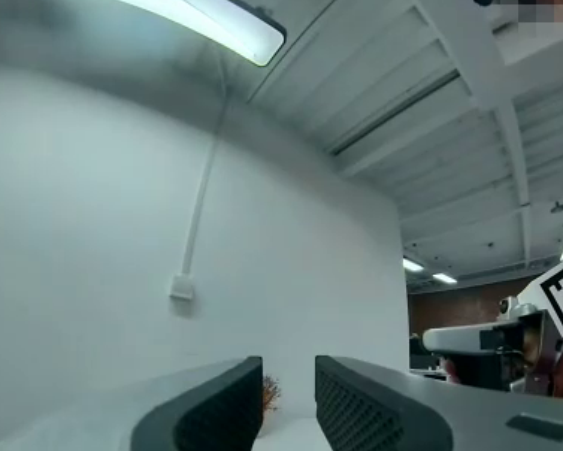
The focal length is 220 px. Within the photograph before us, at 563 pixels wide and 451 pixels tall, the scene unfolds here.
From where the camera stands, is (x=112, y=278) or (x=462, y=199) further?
(x=462, y=199)

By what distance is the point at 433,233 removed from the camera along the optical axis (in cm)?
310.2

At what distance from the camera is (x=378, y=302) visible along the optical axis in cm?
162.4

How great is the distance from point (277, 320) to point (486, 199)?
287.0cm

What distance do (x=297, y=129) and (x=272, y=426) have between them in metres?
1.922

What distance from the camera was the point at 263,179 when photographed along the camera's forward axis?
1360 millimetres

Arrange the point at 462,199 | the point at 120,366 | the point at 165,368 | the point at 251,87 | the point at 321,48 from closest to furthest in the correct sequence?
the point at 120,366, the point at 165,368, the point at 321,48, the point at 251,87, the point at 462,199

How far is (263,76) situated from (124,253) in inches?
51.39

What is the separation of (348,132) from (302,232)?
0.937 metres

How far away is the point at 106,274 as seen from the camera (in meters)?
0.743

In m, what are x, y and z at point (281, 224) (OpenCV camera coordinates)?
(0.000, -0.005, 1.316)

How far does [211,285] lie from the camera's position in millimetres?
967

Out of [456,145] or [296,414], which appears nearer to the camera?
[296,414]

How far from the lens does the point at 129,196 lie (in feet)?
2.926

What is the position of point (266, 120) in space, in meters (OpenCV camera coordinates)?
(-0.111, -0.769, 1.578)

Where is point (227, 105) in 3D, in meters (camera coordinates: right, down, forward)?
(-0.359, -0.807, 1.412)

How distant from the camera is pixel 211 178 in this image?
1157 millimetres

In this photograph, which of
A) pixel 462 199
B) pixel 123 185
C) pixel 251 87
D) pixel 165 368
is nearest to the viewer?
pixel 165 368

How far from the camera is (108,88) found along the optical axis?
3.181 feet

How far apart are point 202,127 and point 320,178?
2.979ft

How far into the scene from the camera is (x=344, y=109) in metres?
1.520

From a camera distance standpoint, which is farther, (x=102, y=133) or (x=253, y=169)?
(x=253, y=169)

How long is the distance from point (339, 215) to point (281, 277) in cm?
74.7
